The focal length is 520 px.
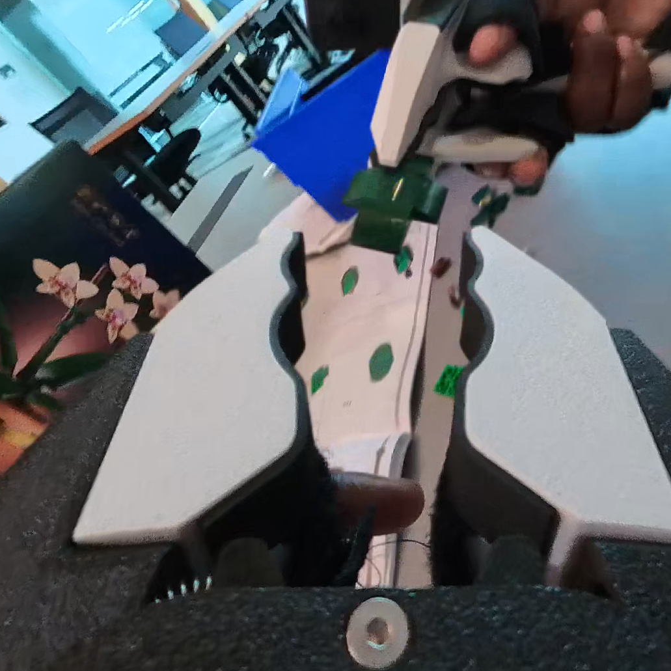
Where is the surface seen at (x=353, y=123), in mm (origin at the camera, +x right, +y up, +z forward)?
(16, 165, 386)

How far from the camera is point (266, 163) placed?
76.2 cm

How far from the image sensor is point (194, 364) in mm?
90

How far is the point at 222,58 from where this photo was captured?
9.098ft

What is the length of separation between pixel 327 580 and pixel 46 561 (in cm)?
15.0

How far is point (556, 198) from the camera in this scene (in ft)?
1.001

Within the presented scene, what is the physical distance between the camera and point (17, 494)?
0.074m

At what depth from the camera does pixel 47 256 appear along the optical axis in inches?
13.31

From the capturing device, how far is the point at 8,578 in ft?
0.215

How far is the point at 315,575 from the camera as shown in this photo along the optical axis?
20.3cm

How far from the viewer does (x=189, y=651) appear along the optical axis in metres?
0.054

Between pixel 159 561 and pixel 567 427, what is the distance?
5.5 centimetres

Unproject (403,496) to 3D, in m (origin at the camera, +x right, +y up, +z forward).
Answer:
(0.026, -0.056, 0.196)

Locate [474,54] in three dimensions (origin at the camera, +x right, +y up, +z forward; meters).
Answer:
(0.050, 0.102, 0.173)
